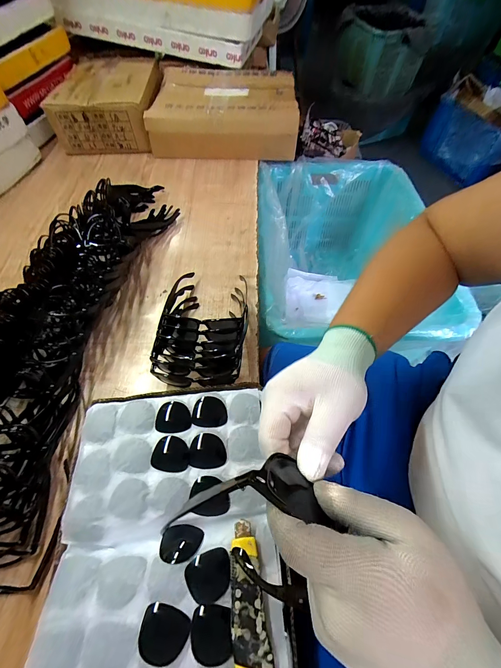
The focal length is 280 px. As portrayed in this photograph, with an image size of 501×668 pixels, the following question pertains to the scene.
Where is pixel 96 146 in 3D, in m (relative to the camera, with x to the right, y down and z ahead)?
(-0.475, -0.580, 0.868)

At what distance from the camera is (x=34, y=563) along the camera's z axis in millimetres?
372

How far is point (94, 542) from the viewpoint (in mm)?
355

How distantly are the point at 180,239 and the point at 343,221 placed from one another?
0.718m

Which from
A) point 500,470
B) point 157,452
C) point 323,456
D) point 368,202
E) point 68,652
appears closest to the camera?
point 323,456

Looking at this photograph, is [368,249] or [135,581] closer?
[135,581]

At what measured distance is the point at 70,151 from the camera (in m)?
0.878

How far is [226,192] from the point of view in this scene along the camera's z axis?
786 millimetres

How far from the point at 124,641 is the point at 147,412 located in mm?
247

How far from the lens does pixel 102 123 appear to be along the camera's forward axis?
81.2 centimetres

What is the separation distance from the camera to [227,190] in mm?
789

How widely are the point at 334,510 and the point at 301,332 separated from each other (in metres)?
0.430

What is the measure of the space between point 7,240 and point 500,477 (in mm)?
1020

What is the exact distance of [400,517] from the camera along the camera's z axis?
0.583 ft

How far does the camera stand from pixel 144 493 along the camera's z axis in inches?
14.73

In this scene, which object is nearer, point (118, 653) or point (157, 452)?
point (118, 653)

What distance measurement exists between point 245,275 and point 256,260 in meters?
0.051

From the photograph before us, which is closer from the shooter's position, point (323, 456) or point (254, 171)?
point (323, 456)

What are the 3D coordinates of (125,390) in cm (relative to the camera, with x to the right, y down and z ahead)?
(-22.1, 10.0, 49.6)

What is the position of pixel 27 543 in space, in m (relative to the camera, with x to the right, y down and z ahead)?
(-0.300, 0.282, 0.378)

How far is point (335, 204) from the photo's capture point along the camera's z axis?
105.1 centimetres

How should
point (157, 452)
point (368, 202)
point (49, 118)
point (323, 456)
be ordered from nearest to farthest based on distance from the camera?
point (323, 456) → point (157, 452) → point (49, 118) → point (368, 202)

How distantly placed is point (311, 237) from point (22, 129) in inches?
38.58
